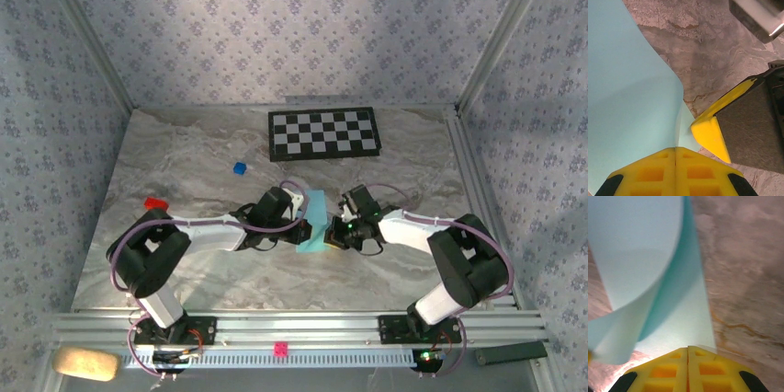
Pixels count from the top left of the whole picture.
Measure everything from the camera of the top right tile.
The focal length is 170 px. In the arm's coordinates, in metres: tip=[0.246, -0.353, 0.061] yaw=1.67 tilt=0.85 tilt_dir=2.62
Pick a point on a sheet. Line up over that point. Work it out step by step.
Sheet: pixel (597, 76)
Going straight down, the gripper lands at: (642, 149)
Offset right in the picture ≈ -0.038 m
Offset up in the picture ≈ 0.051 m
Picture right, in the arm's axes = (cos(yaw), sin(yaw)) = (cos(1.67), sin(1.67)) = (-0.099, 0.995)
Picture up, in the arm's axes = (-sin(yaw), cos(yaw)) = (-0.995, -0.099)
Move = offset right × picture right + offset up × picture up = -0.038 × (-0.099, 0.995) + 0.051 × (-0.995, -0.099) = (-0.047, -0.043) m
Goal = tip + move = (0.246, -0.353) + (-0.047, -0.043) = (0.199, -0.396) m
Length of the move = √((-0.047)² + (-0.043)²) = 0.064 m
Already lined up (within 0.02 m)? 0.064 ≥ 0.02, so no
